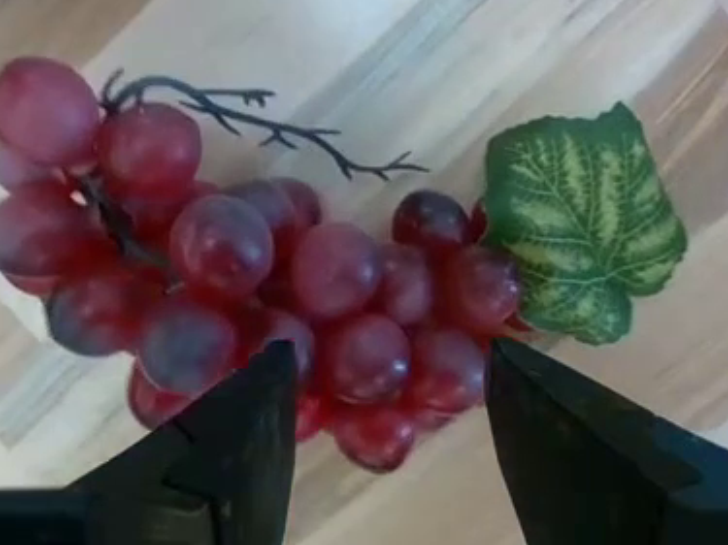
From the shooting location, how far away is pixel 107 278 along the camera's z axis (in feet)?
0.38

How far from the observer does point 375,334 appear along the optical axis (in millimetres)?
125

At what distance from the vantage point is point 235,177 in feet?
0.51

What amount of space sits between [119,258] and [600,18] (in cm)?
12.2

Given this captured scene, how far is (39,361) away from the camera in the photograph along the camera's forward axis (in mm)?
165

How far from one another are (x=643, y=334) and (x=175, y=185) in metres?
0.12

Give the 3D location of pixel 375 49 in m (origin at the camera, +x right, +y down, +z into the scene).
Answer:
(0.003, -0.054, 0.151)

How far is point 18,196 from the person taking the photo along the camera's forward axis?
114 millimetres

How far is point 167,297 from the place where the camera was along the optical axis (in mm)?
115

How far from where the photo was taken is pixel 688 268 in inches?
6.28

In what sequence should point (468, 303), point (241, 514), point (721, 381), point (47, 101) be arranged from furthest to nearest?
point (721, 381) > point (468, 303) > point (47, 101) > point (241, 514)

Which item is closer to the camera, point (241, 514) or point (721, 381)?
point (241, 514)

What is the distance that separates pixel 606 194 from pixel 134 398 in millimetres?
111

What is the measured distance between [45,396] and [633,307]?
0.512ft

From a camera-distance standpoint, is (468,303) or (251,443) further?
(468,303)

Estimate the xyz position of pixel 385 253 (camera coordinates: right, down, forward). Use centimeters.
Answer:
(0.4, -0.4, 13.4)

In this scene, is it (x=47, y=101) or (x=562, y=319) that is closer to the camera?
(x=47, y=101)

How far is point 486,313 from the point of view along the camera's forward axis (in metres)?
0.14

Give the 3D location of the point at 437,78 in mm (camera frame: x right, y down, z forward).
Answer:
(18, -47, 152)

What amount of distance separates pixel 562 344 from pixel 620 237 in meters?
0.03

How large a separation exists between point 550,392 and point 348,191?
86 mm

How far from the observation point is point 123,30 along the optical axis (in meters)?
0.15

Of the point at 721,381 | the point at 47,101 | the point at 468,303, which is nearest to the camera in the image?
the point at 47,101
